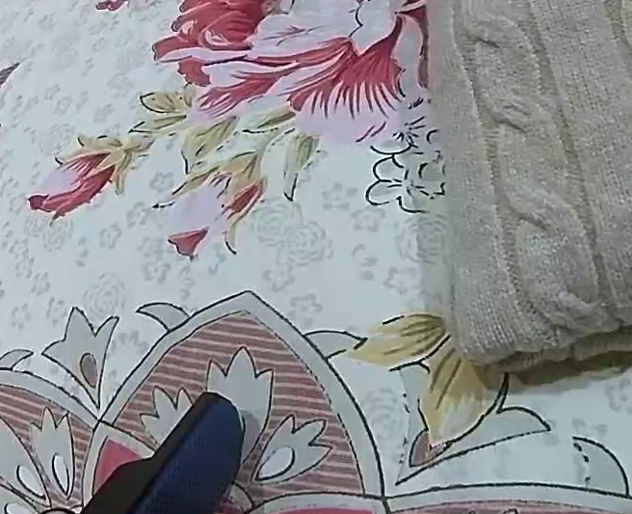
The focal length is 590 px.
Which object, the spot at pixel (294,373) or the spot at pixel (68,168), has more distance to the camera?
spot at pixel (68,168)
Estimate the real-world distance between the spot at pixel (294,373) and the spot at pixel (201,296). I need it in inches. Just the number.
1.0
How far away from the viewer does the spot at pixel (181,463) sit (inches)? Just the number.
3.3
